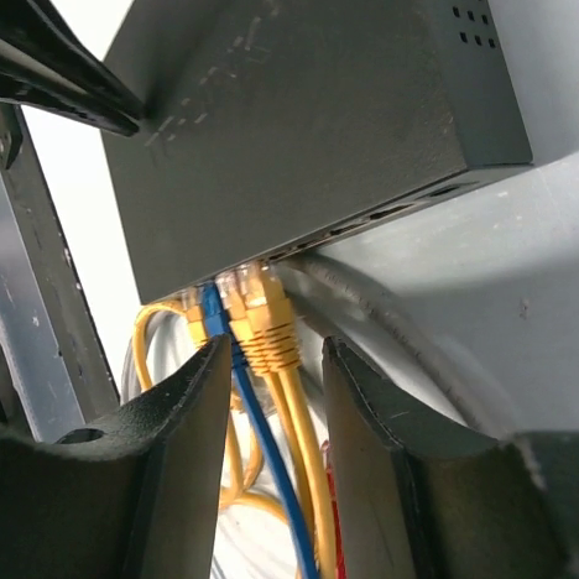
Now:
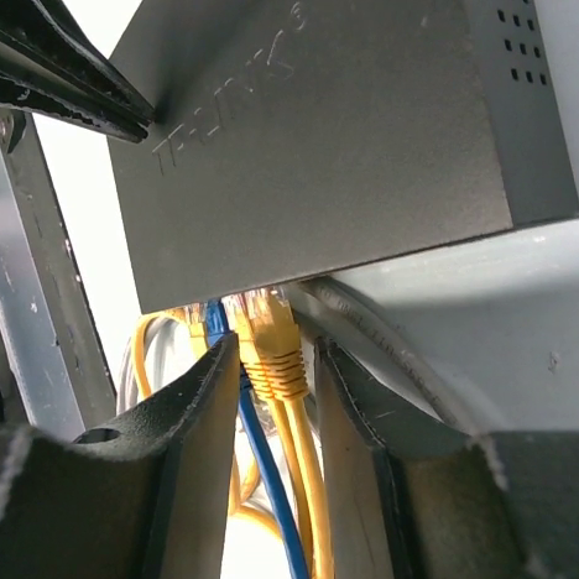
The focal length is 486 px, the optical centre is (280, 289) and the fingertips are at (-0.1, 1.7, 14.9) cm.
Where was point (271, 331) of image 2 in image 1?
[263, 305]
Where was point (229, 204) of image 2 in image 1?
[220, 186]
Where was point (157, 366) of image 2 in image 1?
[159, 363]
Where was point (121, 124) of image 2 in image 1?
[114, 118]
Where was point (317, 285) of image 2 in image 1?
[305, 260]
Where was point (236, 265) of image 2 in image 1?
[227, 243]
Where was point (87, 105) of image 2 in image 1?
[81, 100]
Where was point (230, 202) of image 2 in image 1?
[221, 183]
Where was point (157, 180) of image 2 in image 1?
[151, 171]
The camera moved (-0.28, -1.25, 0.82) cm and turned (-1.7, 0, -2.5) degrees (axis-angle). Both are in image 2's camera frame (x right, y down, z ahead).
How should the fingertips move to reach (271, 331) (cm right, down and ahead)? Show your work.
In image 1: (263, 305)
Lens distortion: small
Without the rotation = (263, 305) rotated by (1.7, 0, 2.5) degrees = (263, 290)
Disparity in y = 290 − 331 = -41 px
Pixels from centre = 290 − 289 = 1 px
Depth = (focal length × move down − pixels from centre × move ahead) ÷ disparity = (486 × (-1.25) − 1 × 0.82) ÷ (-41) = (-607.5 − 0.82) ÷ (-41) = -608.32 ÷ (-41) = 14.8 cm
Right of the camera = (x − centre x) × depth ÷ focal length = (271 − 280) × 14.8 ÷ 486 = -0.3 cm
Down from the camera = (y − centre y) × depth ÷ focal length = (331 − 289) × 14.8 ÷ 486 = 1.3 cm
Offset = (right, down, depth) − fingertips = (-0.3, 1.3, 14.8) − (-0.1, 1.7, 14.9) = (-0.2, -0.4, -0.1) cm
Between the fingers? yes
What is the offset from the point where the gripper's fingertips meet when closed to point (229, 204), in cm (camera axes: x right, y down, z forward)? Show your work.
In image 1: (220, 186)
Lens distortion: small
Without the rotation = (220, 186) rotated by (1.7, 0, 2.5) degrees = (224, 168)
Disparity in y = 168 − 204 = -36 px
Pixels from centre = 168 − 289 = -121 px
Depth = (focal length × move down − pixels from centre × move ahead) ÷ disparity = (486 × (-1.25) − (-121) × 0.82) ÷ (-36) = (-607.5 − (-99.22)) ÷ (-36) = -508.28 ÷ (-36) = 14.1 cm
Right of the camera = (x − centre x) × depth ÷ focal length = (229 − 280) × 14.1 ÷ 486 = -1.5 cm
Down from the camera = (y − centre y) × depth ÷ focal length = (204 − 289) × 14.1 ÷ 486 = -2.5 cm
Offset = (right, down, depth) − fingertips = (-1.5, -2.5, 14.1) − (-0.1, 1.7, 14.9) = (-1.4, -4.2, -0.8) cm
Between the fingers? no
